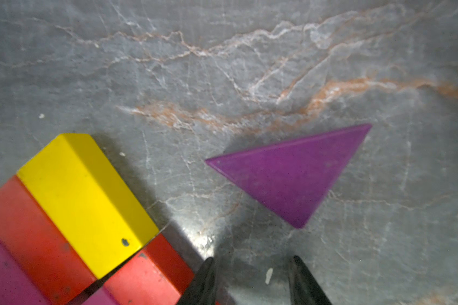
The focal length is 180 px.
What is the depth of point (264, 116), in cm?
8.9
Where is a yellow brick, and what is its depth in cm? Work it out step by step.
Location: (70, 177)
Edges: (46, 146), (130, 255)
Span in the image = sqrt((130 - 46)^2 + (255 - 146)^2) = 138 px
Actual span: about 6.0 cm
Distance = focal length * actual span / span in the image = 180 * 6.0 / 138 = 7.8 cm
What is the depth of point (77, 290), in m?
0.090
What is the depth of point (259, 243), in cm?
9.7
